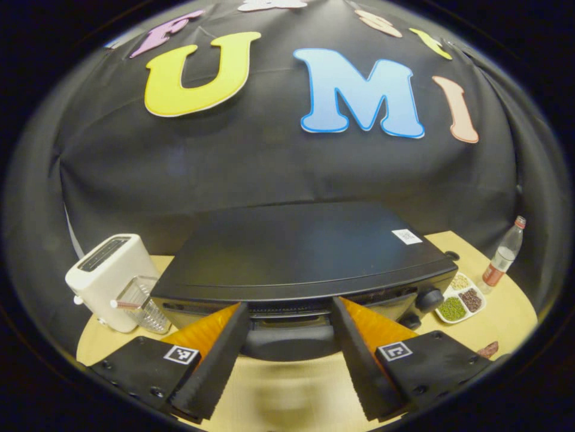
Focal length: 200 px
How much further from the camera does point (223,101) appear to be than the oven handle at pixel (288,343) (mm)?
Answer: 231 millimetres
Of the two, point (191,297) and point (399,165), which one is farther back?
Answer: point (399,165)
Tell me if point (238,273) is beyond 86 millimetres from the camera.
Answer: yes
